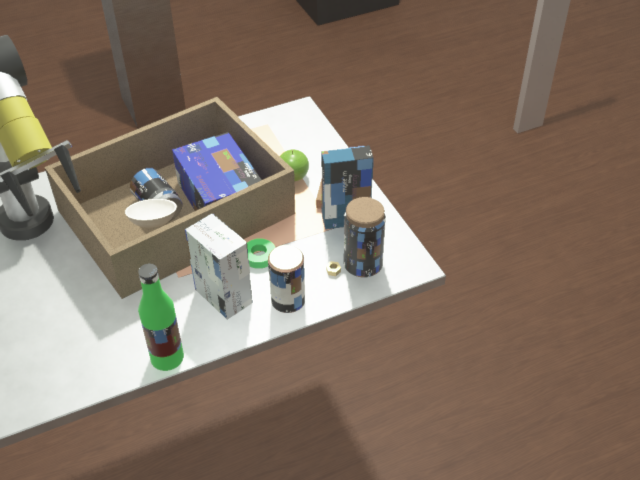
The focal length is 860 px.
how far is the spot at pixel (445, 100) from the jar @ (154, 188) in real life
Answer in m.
Approximately 1.93 meters
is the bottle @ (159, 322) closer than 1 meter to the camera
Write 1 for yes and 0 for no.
0
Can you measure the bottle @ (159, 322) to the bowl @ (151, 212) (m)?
Approximately 0.36 meters
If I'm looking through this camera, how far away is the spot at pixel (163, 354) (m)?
Approximately 1.50 meters
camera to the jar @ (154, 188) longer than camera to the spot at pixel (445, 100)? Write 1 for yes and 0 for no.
0
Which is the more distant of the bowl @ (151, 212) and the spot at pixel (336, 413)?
The spot at pixel (336, 413)
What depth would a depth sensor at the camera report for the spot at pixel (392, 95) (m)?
Approximately 3.46 meters
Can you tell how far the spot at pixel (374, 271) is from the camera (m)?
Approximately 1.67 meters
